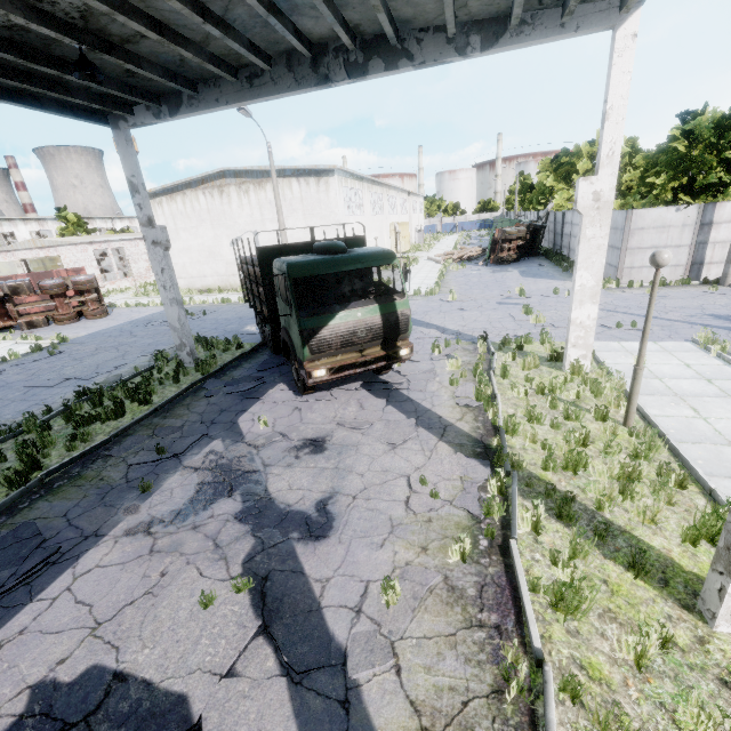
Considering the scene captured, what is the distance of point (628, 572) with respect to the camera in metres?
4.57

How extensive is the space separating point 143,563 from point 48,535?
7.05 ft

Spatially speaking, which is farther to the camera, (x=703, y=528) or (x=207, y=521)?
(x=207, y=521)

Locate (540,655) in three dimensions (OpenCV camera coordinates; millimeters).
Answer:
(1775, 2932, 3701)

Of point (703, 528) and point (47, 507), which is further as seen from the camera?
point (47, 507)

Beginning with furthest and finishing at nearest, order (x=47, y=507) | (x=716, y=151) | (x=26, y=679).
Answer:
(x=716, y=151)
(x=47, y=507)
(x=26, y=679)

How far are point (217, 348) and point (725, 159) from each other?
24452 mm

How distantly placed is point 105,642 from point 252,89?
38.3 feet

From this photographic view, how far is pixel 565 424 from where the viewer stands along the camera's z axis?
7.77 m

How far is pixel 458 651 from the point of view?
393 cm

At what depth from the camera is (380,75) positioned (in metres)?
8.82

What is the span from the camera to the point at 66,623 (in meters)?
4.63

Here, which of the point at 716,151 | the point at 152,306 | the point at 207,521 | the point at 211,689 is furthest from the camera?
the point at 152,306

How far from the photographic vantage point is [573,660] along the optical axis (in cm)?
375

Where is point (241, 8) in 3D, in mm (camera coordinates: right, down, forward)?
(-2434, -7011, 7180)

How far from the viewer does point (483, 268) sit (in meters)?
29.5

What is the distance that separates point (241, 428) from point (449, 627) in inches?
248

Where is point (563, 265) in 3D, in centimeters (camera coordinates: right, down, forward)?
(1458, -735, 2689)

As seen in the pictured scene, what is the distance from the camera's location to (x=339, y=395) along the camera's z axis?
9977mm

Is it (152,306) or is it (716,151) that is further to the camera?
(152,306)

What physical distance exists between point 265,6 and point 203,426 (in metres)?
8.78

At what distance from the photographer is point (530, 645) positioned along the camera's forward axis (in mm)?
3916

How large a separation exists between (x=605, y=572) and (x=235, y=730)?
4.48 m
